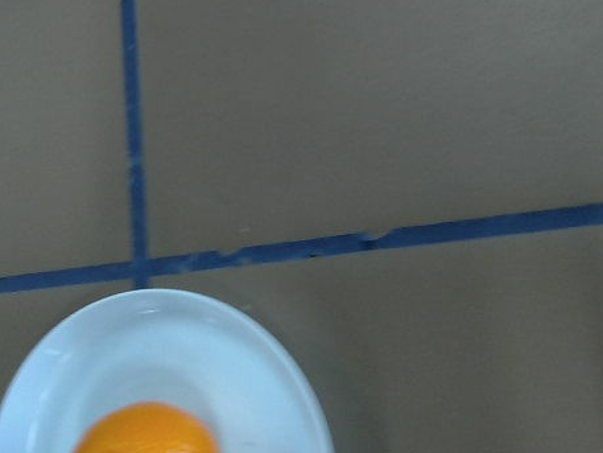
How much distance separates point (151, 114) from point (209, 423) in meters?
0.171

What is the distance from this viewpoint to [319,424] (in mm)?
285

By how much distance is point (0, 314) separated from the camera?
13.91 inches

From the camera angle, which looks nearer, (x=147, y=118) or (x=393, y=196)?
(x=393, y=196)

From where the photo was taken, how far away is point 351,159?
1.030 ft

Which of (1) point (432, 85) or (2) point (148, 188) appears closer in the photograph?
(1) point (432, 85)

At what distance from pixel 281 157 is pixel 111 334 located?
0.132 m

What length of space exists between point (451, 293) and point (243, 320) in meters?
0.101

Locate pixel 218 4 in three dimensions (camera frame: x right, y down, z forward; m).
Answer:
(-0.047, -0.127, 0.341)

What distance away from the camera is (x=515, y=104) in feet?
0.977

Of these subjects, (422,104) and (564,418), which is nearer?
(564,418)

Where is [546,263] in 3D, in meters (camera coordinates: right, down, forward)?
(0.113, 0.017, 0.288)

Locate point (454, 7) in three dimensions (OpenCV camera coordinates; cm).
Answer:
(7.8, -11.2, 30.9)

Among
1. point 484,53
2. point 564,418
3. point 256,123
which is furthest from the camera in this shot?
point 256,123

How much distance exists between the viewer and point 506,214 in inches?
11.59

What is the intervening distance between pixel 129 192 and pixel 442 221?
172 mm

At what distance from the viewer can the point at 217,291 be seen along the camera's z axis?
323mm

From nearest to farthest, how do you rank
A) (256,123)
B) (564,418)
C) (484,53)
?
(564,418), (484,53), (256,123)

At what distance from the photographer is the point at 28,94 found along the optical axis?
0.366 m

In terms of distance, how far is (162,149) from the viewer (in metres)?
0.339

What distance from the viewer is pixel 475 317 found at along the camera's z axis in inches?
11.53

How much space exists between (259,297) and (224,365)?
0.038 m
